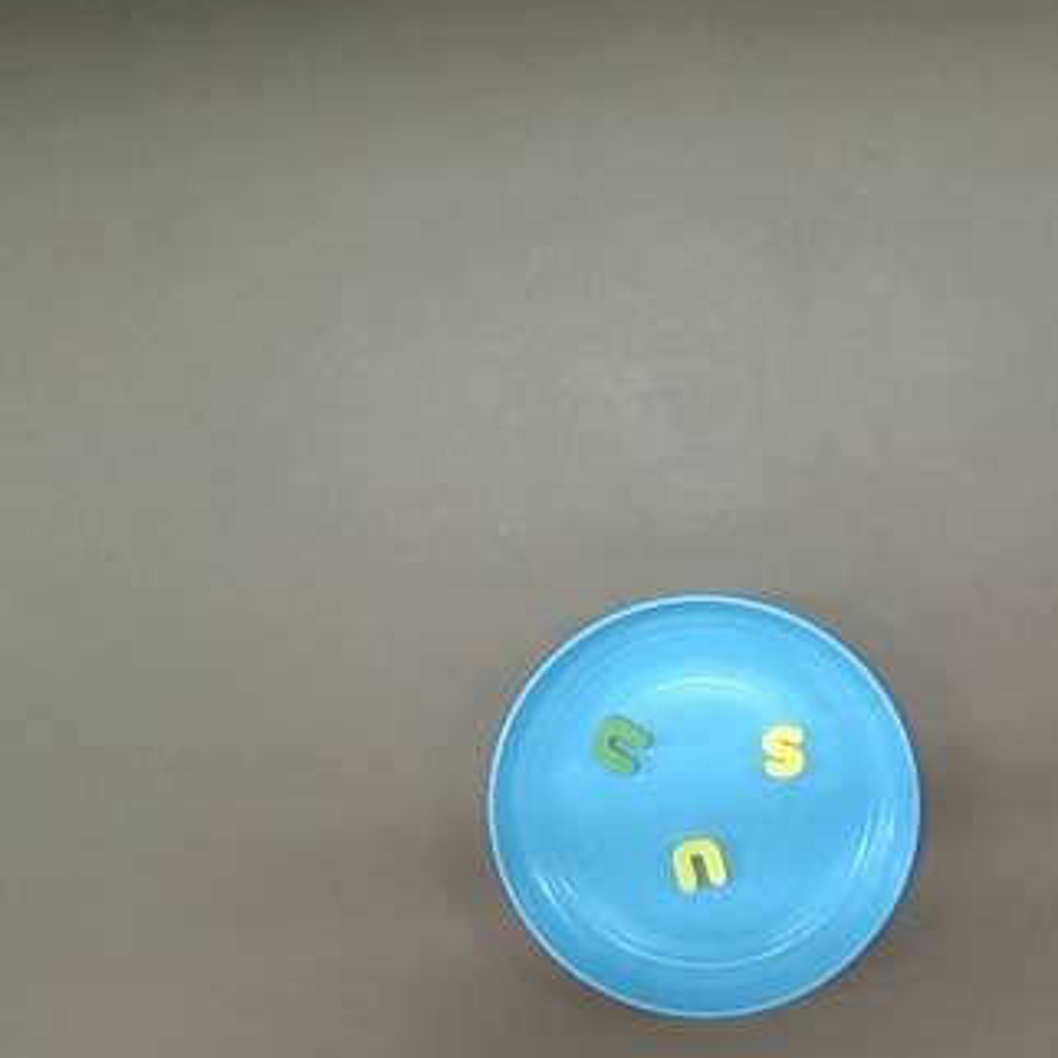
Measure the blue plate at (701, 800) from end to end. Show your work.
Physical span ≈ 19.6 cm
Edge pixels: (491, 806), (918, 806)
Apparent span = 918 - 491 = 427 px
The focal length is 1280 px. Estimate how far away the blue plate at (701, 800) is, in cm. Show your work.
Distance = focal length · physical span / apparent span = 1280 · 19.6 / 427 = 58.8 cm
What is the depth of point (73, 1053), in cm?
63.0
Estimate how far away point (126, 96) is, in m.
0.575
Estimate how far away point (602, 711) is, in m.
0.595
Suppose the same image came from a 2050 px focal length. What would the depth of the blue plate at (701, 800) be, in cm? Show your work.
Distance = focal length · physical span / apparent span = 2050 · 19.6 / 427 = 94.1 cm
